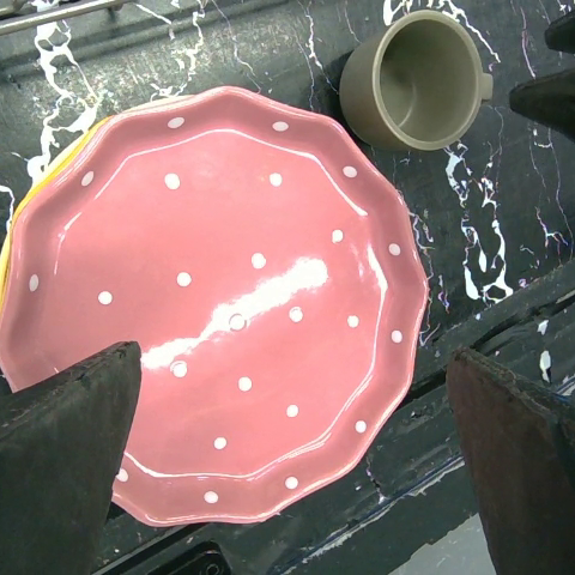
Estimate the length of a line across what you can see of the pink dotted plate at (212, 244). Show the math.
Physical size: about 19.2 cm
Edge pixels: (81, 151), (359, 459)
Size in the image = sqrt((359 - 81)^2 + (459 - 151)^2) = 415 px
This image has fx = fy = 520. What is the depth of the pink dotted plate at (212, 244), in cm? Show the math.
Distance = focal length * physical size / size in the image = 520 * 19.2 / 415 = 24.1 cm
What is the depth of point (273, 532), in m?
0.339
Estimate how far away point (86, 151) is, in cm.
19.8
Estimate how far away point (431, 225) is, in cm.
33.9
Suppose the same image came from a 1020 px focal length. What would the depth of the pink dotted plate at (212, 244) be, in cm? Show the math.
Distance = focal length * physical size / size in the image = 1020 * 19.2 / 415 = 47.2 cm
